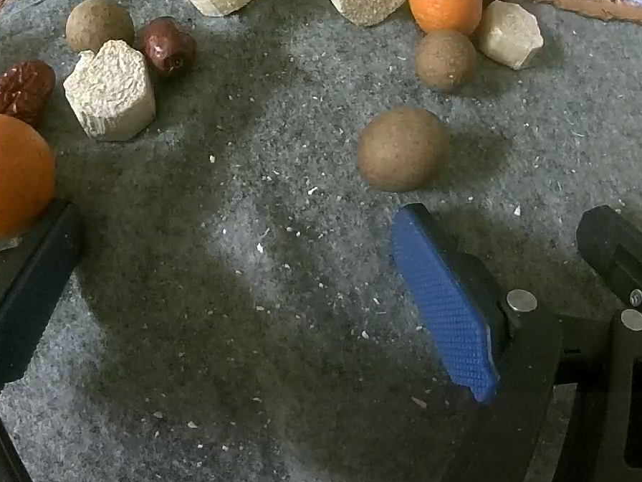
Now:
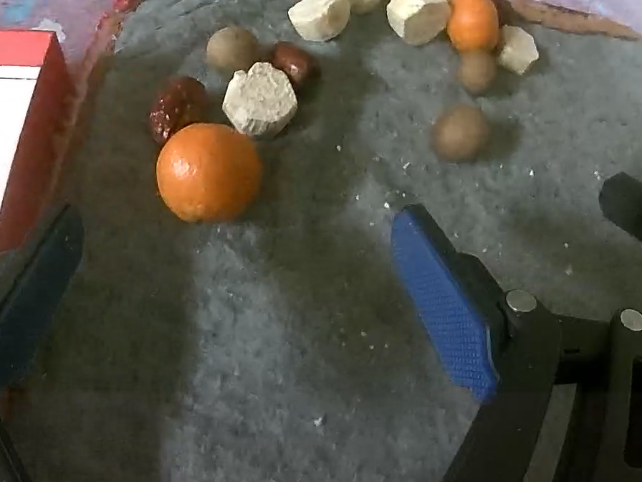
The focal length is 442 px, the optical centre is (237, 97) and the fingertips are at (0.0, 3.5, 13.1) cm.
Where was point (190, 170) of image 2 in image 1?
out of view
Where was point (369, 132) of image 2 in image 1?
[267, 141]
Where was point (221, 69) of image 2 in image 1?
[74, 50]
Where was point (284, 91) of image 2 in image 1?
[132, 78]
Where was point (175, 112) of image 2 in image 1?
[2, 101]
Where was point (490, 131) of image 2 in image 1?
[454, 146]
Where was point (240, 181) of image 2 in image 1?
[14, 189]
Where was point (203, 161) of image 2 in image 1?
out of view
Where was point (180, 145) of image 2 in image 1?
out of view
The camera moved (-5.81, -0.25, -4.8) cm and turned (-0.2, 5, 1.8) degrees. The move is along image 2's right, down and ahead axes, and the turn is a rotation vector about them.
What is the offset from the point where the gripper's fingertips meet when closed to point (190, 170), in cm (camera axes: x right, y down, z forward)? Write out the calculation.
In image 1: out of view, so can't triangulate
Depth by eye ~ 12.9 cm
Right of the camera = (x - centre x) * depth / focal length = (190 - 237) * 12.9 / 442 = -1.4 cm
Down from the camera = (y - centre y) * depth / focal length = (170 - 97) * 12.9 / 442 = 2.1 cm
From the fingertips = (right, down, depth) - fingertips = (-1.4, 2.1, 12.9) - (0.0, 3.5, 13.1) = (-1.4, -1.4, -0.2) cm
Would the fingertips close on that exact spot? maybe
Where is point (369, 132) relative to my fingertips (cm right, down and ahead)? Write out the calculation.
In image 1: (267, 141)
Lens distortion: small
Without the rotation = (267, 141) rotated by (0.2, -5, -1.8) degrees = (230, 139)
Parallax in x = 230 - 369 = -139 px
Pixels from centre = 230 - 237 = -7 px
Depth = (focal length * move right - pixels from centre * move ahead) / parallax = (442 * (-5.81) - (-7) * (-4.8)) / (-139) = (-2568.02 - 33.6) / (-139) = -2601.62 / (-139) = 18.7 cm
Right of the camera = (x - centre x) * depth / focal length = (369 - 237) * 18.7 / 442 = 5.6 cm
Down from the camera = (y - centre y) * depth / focal length = (132 - 97) * 18.7 / 442 = 1.5 cm
From the fingertips = (right, down, depth) - fingertips = (5.6, 1.5, 18.7) - (0.0, 3.5, 13.1) = (5.6, -2.0, 5.6) cm
Would the fingertips close on that exact spot? no
